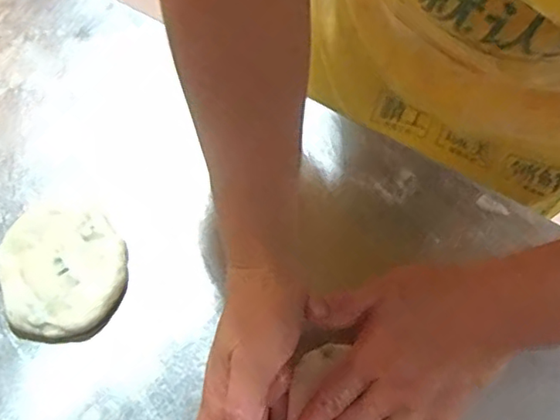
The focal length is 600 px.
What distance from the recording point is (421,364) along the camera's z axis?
0.338m

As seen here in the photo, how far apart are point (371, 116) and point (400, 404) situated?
342 mm

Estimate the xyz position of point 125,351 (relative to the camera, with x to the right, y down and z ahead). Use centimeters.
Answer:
(-9.9, 9.1, 37.8)

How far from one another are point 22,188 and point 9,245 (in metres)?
0.048

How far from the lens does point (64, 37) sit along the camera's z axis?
47.7 cm

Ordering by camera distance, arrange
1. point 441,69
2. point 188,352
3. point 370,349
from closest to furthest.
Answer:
1. point 370,349
2. point 188,352
3. point 441,69

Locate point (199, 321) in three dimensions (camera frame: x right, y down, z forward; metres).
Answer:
(-0.053, 0.073, 0.390)

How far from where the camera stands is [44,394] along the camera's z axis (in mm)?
364

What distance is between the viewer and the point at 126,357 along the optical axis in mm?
377

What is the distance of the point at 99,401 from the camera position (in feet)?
1.196

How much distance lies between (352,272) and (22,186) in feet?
0.795

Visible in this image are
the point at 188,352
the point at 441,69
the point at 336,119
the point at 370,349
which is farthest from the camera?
the point at 441,69

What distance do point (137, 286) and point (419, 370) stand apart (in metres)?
0.185

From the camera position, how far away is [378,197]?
434 mm

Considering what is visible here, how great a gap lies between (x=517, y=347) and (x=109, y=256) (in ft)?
0.819

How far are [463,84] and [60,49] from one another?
0.333 m

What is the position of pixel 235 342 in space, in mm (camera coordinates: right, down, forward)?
(-23, 68, 306)

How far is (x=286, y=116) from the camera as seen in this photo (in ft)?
1.096

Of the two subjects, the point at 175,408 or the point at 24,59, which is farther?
the point at 24,59

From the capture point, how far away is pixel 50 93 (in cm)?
45.3

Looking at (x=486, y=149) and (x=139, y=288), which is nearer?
(x=139, y=288)

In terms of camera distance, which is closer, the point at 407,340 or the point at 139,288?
the point at 407,340

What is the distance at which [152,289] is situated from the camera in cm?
39.4
